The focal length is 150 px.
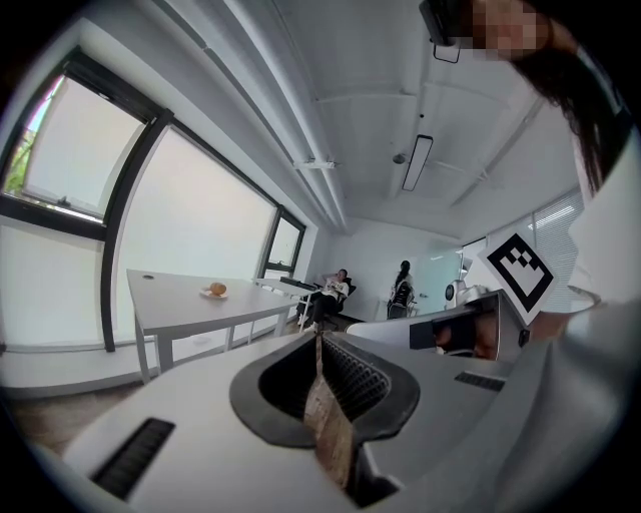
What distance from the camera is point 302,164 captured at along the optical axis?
52.21 inches

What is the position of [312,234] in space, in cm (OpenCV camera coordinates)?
(-13.2, -39.8, 276.2)

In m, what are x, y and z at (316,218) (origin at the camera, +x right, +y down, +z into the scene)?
(-0.056, -0.663, 2.612)

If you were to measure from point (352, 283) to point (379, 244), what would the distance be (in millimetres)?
1072

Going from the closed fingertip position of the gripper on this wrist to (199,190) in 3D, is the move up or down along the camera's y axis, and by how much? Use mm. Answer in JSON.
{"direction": "up", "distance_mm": 614}

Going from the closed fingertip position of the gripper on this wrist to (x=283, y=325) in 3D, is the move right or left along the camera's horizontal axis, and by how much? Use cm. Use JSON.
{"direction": "left", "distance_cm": 25.6}

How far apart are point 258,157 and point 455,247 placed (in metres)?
4.10

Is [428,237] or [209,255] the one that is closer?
[209,255]

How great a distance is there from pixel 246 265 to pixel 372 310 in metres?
2.70

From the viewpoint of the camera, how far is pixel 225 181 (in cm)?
123.9

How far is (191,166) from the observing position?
89.1 centimetres

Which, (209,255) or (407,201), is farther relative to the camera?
(407,201)

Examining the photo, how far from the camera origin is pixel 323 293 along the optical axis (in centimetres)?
266.9

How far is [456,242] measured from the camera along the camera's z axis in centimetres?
283.0

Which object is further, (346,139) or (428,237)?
(428,237)

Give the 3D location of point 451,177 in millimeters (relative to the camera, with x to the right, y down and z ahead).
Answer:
(2529, -1522, 2180)

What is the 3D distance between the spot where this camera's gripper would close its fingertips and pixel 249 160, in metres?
1.44

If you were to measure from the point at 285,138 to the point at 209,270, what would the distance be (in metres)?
1.39

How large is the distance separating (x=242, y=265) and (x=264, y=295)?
93.2cm

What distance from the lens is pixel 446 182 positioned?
237.0 cm

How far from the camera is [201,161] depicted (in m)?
0.95

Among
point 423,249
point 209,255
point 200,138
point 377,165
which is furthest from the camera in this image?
point 423,249

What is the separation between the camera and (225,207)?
1321 millimetres

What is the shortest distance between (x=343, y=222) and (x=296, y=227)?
848 mm

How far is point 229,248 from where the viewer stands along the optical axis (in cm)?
148.5

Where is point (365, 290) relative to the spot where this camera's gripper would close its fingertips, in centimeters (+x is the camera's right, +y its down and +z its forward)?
(99.3, 69.7, 314.3)

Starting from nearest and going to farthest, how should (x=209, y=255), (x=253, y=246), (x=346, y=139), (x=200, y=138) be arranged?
(x=200, y=138) < (x=209, y=255) < (x=253, y=246) < (x=346, y=139)
